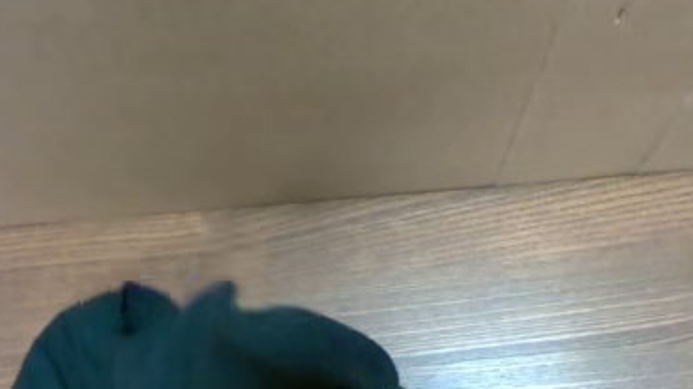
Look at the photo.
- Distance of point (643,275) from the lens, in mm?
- 552 millimeters
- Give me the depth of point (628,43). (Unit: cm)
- 42.1 centimeters
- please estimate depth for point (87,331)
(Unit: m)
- 0.546 meters
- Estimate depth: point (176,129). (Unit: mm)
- 478 millimeters
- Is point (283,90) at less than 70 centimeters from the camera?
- Yes
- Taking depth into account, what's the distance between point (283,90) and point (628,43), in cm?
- 24.8 centimeters
